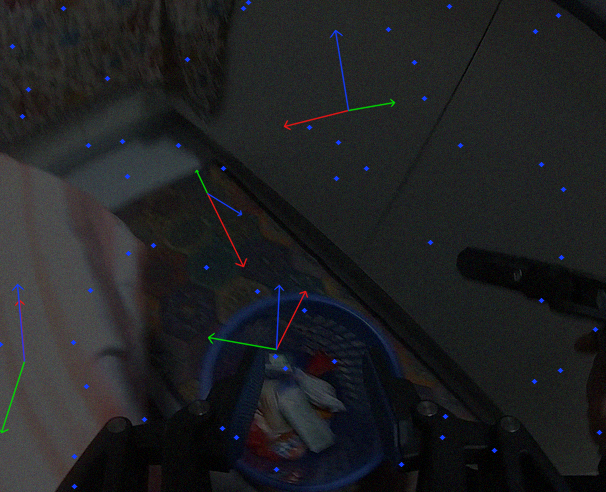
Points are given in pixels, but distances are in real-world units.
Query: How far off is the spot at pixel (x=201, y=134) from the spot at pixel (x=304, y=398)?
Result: 85.7 cm
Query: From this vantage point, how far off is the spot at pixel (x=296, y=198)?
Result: 67.4 cm
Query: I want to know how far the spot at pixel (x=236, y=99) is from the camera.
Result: 64.8 cm
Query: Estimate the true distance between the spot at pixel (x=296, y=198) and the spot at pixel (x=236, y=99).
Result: 30.5 cm
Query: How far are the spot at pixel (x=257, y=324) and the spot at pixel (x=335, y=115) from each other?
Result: 37.5 cm
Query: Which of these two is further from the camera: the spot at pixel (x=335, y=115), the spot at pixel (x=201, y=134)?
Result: The spot at pixel (x=201, y=134)
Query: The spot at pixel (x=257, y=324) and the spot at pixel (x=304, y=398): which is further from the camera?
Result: The spot at pixel (x=304, y=398)
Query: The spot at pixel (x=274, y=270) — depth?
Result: 69.0 cm
